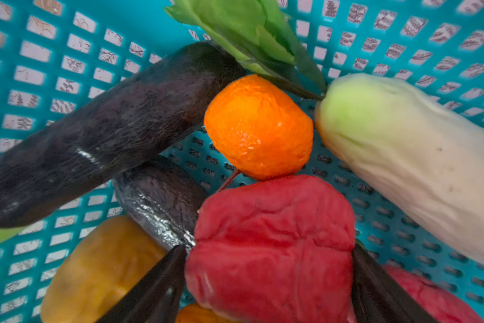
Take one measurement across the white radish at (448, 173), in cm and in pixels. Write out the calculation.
Real span ≈ 5.0 cm
Edges: (420, 224), (475, 125)
Span in the image = sqrt((475 - 420)^2 + (224 - 125)^2) = 113 px
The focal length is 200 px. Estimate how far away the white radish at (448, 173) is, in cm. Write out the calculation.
Depth = focal length * real span / span in the image = 200 * 5.0 / 113 = 8.8 cm
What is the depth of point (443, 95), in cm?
10.6
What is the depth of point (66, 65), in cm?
10.3
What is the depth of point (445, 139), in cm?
8.4
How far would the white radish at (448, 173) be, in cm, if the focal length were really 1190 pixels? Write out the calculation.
Depth = focal length * real span / span in the image = 1190 * 5.0 / 113 = 52.7 cm
